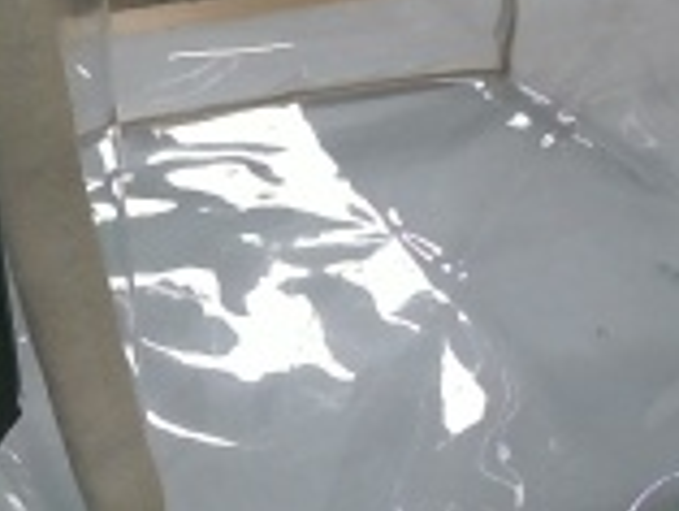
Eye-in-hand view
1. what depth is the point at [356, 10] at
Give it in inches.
~18 inches
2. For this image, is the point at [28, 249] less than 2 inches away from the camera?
no
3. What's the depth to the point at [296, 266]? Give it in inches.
~11 inches
